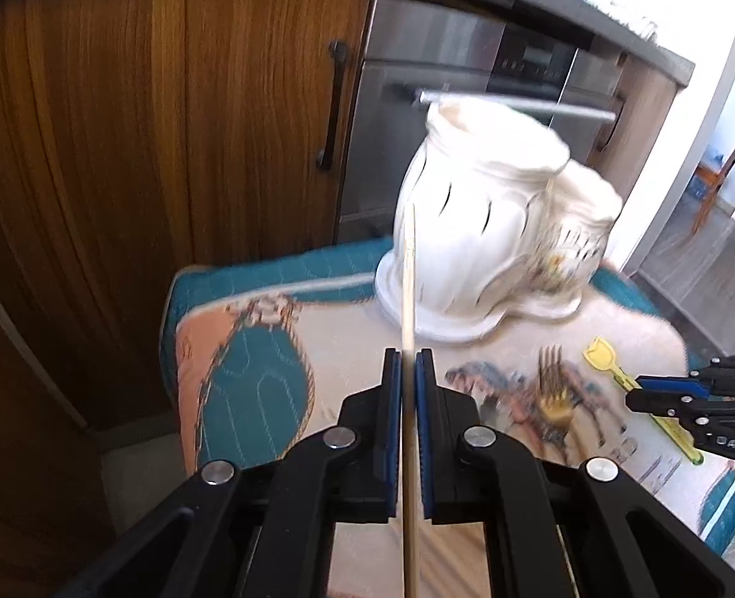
Seen from the camera, of the gold fork at (551, 392) and the white holder at (473, 240) the further one is the gold fork.
The distance from the camera to the surface at (270, 73) is thirty-two centimetres.
Judging by eye, the surface at (464, 546) is eighteen centimetres from the camera.
The distance from the camera to the surface at (236, 92) is thirty-two centimetres.
The surface at (435, 8) appears at a camera distance of thirty-four centimetres.
